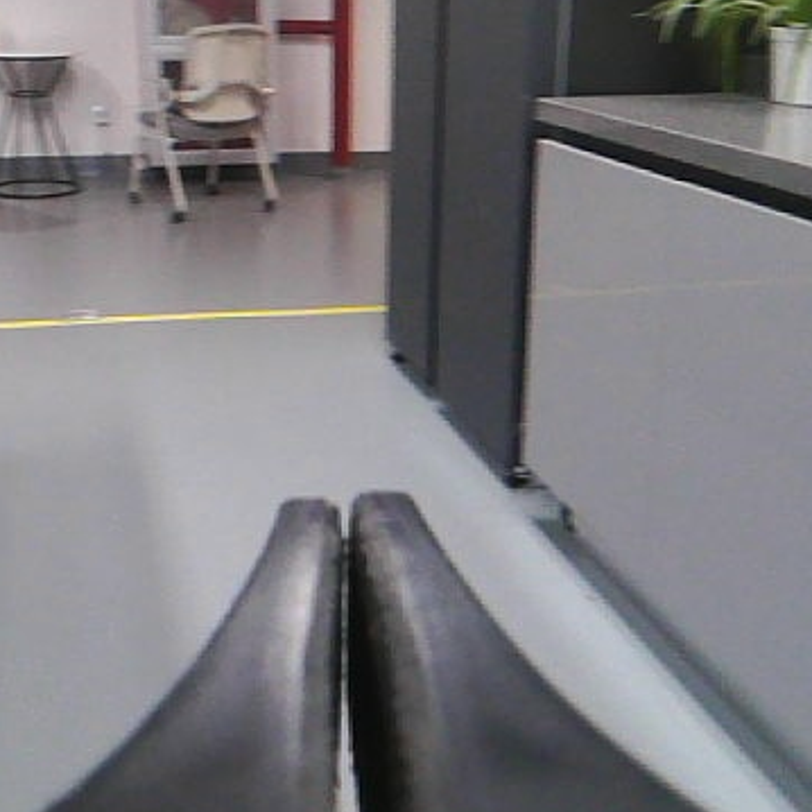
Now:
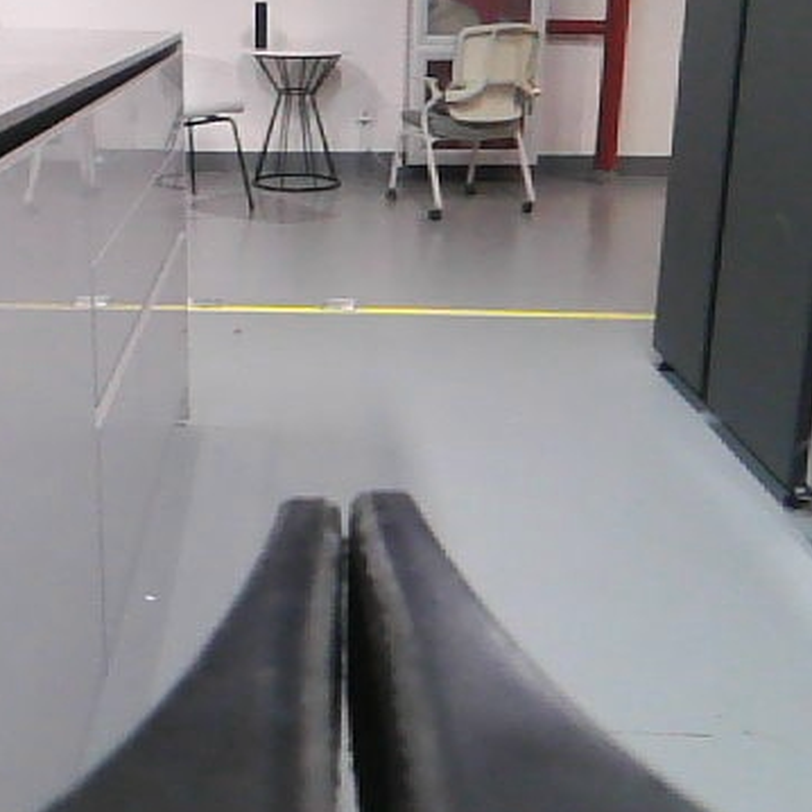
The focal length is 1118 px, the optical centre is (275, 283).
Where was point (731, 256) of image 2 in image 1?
[449, 249]
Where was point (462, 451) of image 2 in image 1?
[201, 463]
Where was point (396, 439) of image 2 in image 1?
[133, 457]
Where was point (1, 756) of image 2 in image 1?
out of view
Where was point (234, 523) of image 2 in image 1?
out of view
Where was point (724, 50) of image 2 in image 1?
[431, 48]
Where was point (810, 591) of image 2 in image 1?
[535, 572]
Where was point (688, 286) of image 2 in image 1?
[413, 279]
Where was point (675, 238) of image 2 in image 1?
[398, 233]
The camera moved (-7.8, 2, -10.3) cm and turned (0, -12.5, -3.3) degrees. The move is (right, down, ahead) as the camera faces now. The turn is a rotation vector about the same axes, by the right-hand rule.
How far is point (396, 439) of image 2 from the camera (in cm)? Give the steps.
Match in image 1: (133, 457)
Lens distortion: small
Corrected for the turn = (133, 457) rotated by (0, 12.5, 3.3) degrees = (368, 455)
Disparity in x = 368 − 396 = -28 px
Pixels from centre = 368 − 275 = 93 px
Depth = (focal length × move right − pixels from centre × move ahead) ÷ disparity = (1118 × (-7.8) − 93 × (-10.3)) ÷ (-28) = (-8720.4 − (-957.9)) ÷ (-28) = -7762.5 ÷ (-28) = 277.2 cm
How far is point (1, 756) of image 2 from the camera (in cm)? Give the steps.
Match in image 1: out of view, so can't triangulate
Depth ≈ 101.2 cm
